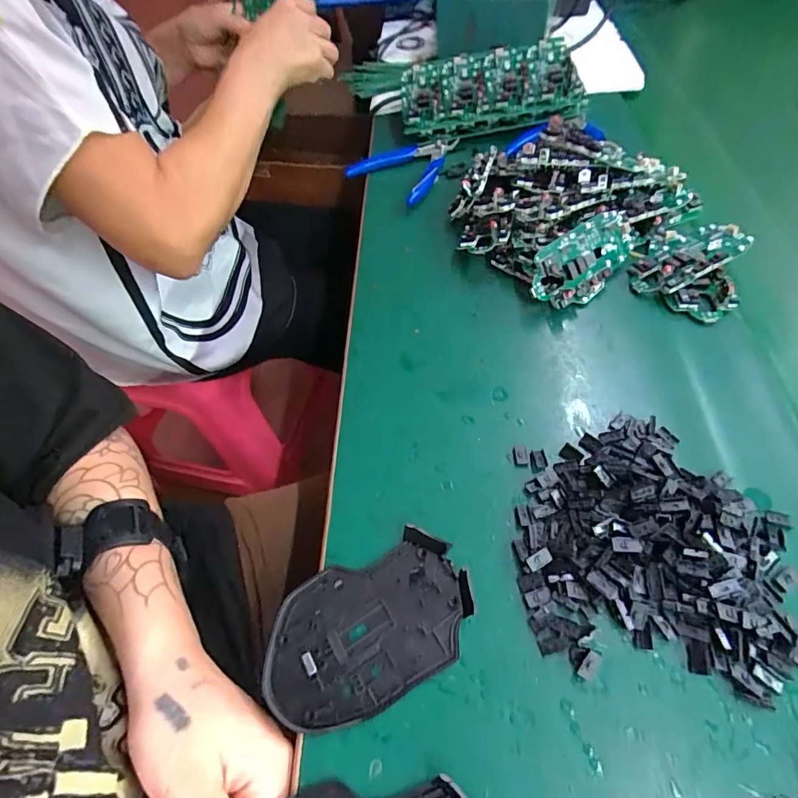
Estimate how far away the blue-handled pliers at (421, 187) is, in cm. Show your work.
Opposite edges: (344, 172), (459, 141)
Physical span parallel to the image plane ≈ 13.0 cm
Span in the image = √((459 - 344)² + (172 - 141)²) = 119 px
Focal length ≈ 460 px
Depth = focal length · physical span / span in the image = 460 · 13.0 / 119 = 50.3 cm
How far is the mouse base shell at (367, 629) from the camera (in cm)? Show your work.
Opposite edges: (262, 696), (466, 571)
Physical span parallel to the image plane ≈ 12.8 cm
Span in the image = √((466 - 262)² + (696 - 571)²) = 239 px
Depth = focal length · physical span / span in the image = 460 · 12.8 / 239 = 24.6 cm
